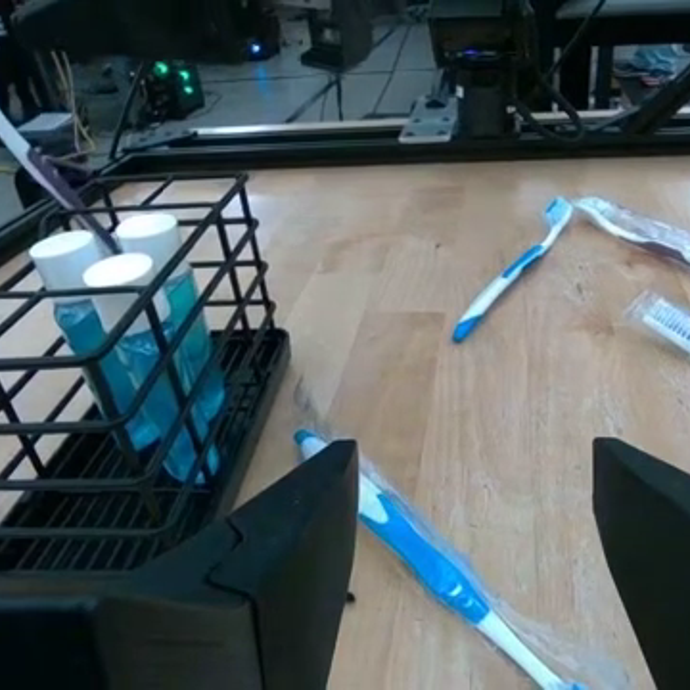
Tell me the horizontal and vertical moves to align the end effector with the blue bottle at column 66, row 252. Use mm. A rough figure will do. Use signs: + is right and down.
Answer: -134, -13
What's the straight-line gap from fingertip to the blue-and-white toothbrush at column 558, row 209, in mm? A rough figure will do.
Answer: 385
How far in front of the tool tip does the blue bottle at column 66, row 252 sit along the tool axis, ignoring sideways offset, in mm? A rough figure will do.
Answer: 121
